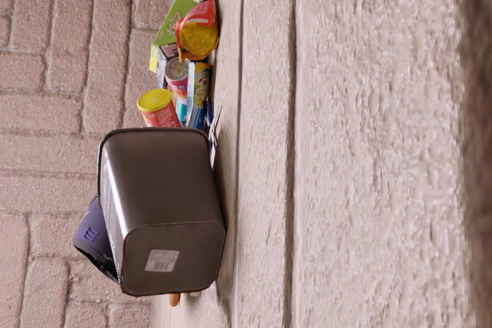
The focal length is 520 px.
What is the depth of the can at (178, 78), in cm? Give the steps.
Edges: (186, 59), (183, 104)
True size ≈ 9.5 cm
Size in the image = √((186 − 183)² + (104 − 59)²) = 45 px
Distance from the camera = focal length × true size / size in the image = 520 × 9.5 / 45 = 109.8 cm
